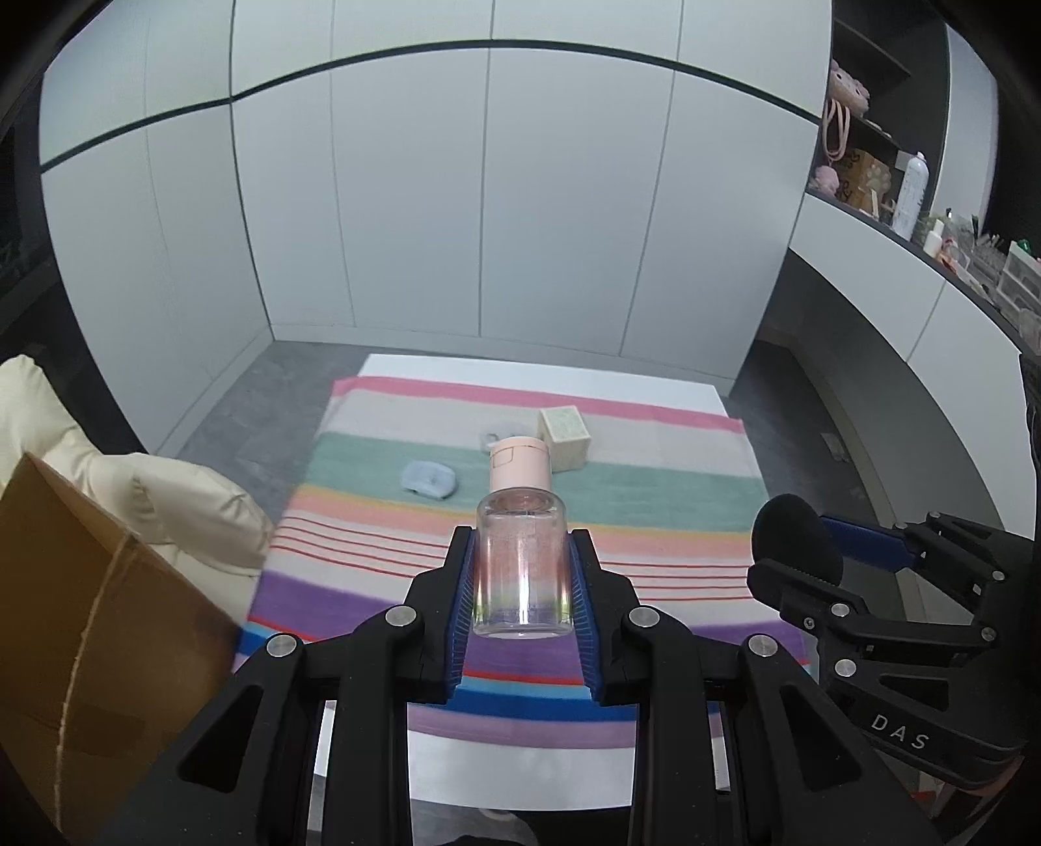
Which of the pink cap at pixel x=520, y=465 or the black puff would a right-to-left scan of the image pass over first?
The black puff.
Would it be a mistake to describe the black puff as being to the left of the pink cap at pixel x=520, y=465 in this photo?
Yes.
